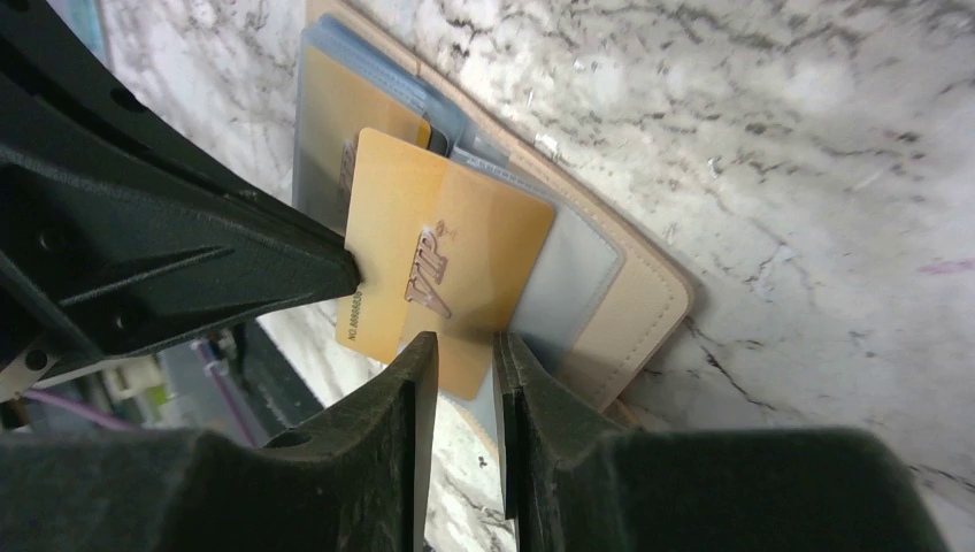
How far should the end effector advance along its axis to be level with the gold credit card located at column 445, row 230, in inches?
0.7 in
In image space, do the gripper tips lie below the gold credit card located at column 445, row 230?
yes
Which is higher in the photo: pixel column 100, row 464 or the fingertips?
the fingertips
